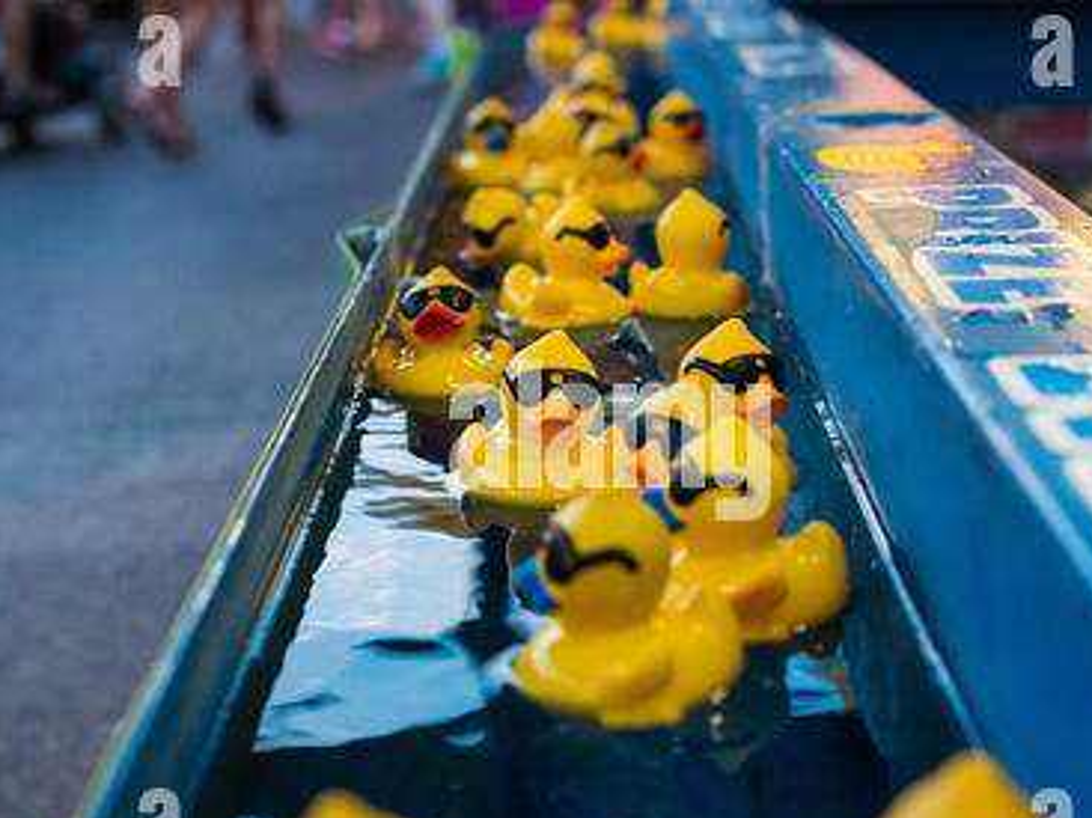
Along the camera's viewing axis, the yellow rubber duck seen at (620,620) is 64.5 cm out.
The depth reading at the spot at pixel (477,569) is 74.7 cm.
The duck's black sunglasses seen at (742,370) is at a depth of 78.3 cm.
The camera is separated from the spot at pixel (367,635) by 70.4 cm.
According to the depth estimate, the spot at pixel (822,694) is 67.5 cm from the camera.
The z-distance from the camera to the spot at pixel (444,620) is 71.3 cm.
